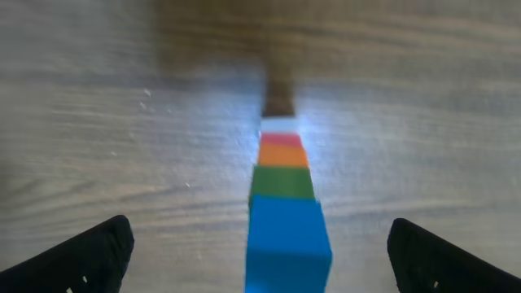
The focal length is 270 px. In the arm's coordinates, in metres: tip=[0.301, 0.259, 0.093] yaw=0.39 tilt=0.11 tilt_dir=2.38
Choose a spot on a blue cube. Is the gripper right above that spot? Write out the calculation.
Blue cube: pixel (288, 251)
Spot straight below the gripper: (260, 230)
Error right in the picture ≈ 0.010 m
Error up in the picture ≈ 0.003 m
Picture right, in the arm's axes = (cos(yaw), sin(yaw)) = (cos(0.39), sin(0.39)) = (0.925, 0.380)
Picture up, in the arm's axes = (-sin(yaw), cos(yaw)) = (-0.380, 0.925)
Move = error right × picture right + error up × picture up = 0.010 × (0.925, 0.380) + 0.003 × (-0.380, 0.925) = (0.008, 0.007) m
New position = tip + move = (0.301, 0.259) + (0.008, 0.007) = (0.309, 0.266) m
Distance to move = √(0.008² + 0.007²) = 0.011 m
Lined up (within 0.02 m)? 0.011 < 0.02, so yes
